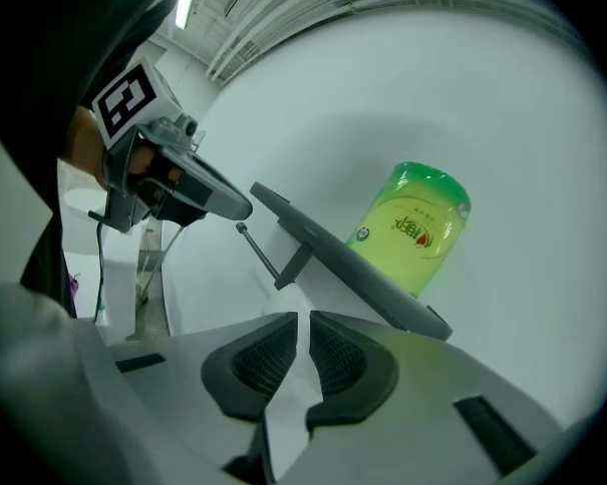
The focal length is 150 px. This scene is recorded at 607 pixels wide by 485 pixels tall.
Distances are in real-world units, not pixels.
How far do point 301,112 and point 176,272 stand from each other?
0.95m

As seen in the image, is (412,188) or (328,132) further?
(328,132)

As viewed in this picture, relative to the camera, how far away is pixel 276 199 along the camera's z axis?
17.2cm

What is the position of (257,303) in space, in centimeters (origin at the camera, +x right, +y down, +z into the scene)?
(-9.5, 12.6, 29.5)

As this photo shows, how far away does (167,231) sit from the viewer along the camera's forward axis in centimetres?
99.9

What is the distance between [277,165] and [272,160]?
0.114 ft

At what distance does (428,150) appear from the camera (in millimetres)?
162

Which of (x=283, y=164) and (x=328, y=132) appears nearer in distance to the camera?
(x=328, y=132)

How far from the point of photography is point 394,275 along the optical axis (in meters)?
0.10

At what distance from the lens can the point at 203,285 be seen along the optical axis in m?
0.46

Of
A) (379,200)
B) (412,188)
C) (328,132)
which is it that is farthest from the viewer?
(328,132)

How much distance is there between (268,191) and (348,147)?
17.5cm

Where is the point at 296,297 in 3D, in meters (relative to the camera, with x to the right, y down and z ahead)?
(-0.007, 0.057, 0.152)

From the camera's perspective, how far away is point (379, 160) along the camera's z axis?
20.4 cm

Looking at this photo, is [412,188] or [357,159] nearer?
[412,188]

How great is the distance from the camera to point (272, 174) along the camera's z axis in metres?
0.34

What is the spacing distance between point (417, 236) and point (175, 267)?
104.7 centimetres

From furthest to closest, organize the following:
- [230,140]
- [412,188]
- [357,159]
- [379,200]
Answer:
1. [230,140]
2. [357,159]
3. [379,200]
4. [412,188]

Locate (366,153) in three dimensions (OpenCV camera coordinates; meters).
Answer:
(0.106, -0.147, 0.219)

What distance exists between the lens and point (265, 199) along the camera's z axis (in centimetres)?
18.6

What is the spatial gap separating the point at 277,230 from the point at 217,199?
0.18 meters

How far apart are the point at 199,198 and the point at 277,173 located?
0.25m

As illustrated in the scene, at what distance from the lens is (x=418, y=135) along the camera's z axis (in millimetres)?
172
